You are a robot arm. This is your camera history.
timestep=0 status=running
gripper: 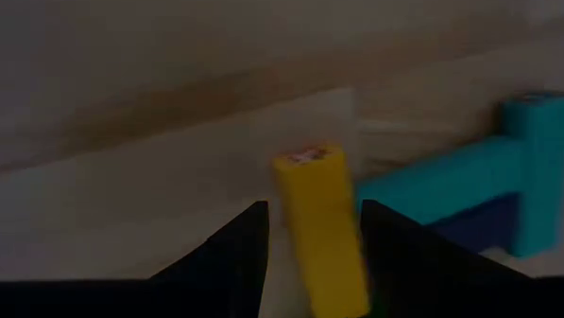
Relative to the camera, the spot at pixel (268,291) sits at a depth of 144 mm.
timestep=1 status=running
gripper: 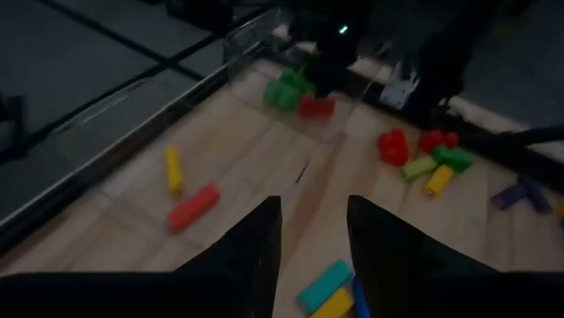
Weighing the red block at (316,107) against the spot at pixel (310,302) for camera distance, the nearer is the spot at pixel (310,302).
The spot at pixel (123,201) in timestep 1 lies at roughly 404 mm from the camera.
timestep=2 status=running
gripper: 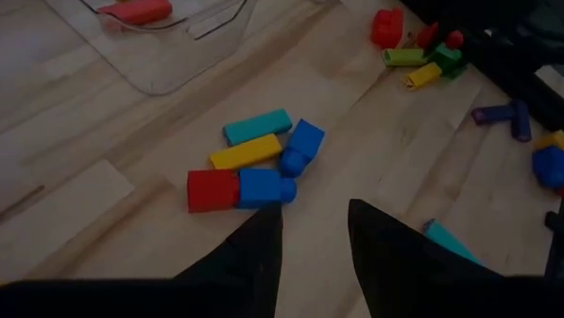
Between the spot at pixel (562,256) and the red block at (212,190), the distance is 487 mm.
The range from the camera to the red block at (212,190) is 277 mm.
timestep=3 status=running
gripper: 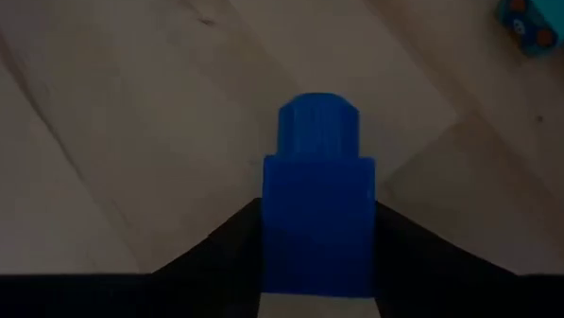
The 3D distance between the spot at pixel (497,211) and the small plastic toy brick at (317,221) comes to 70 mm.
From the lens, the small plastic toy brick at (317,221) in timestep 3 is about 87 mm away.
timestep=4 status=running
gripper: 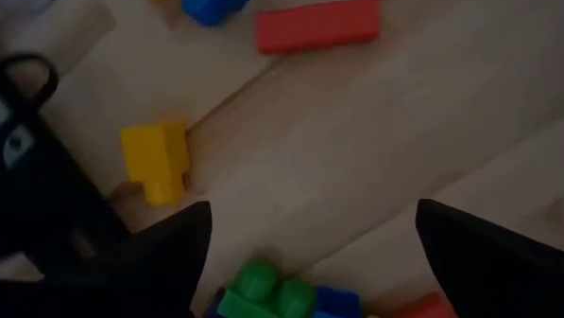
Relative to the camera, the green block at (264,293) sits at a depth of 215 mm.
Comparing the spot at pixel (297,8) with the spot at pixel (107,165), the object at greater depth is the spot at pixel (107,165).
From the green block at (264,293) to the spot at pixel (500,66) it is 217 mm.
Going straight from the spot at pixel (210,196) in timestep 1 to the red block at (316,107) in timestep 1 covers 264 mm.
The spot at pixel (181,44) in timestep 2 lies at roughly 367 mm from the camera.
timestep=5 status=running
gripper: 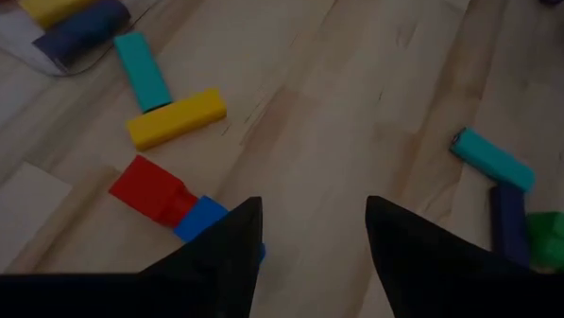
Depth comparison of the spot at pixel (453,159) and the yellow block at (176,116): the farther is the spot at pixel (453,159).
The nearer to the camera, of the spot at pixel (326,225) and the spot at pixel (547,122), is the spot at pixel (326,225).
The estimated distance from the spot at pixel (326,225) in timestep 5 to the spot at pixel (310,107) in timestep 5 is 107 mm.
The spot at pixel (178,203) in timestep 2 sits 293 mm from the camera.
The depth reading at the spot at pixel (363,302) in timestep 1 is 346 mm.
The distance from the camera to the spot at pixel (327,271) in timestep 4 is 233 mm.
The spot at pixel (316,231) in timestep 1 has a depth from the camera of 425 mm.
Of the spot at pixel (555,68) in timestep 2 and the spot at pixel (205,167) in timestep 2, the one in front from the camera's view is the spot at pixel (205,167) in timestep 2.
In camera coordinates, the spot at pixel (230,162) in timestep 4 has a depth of 231 mm.
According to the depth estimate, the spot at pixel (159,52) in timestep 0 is 103 mm from the camera.
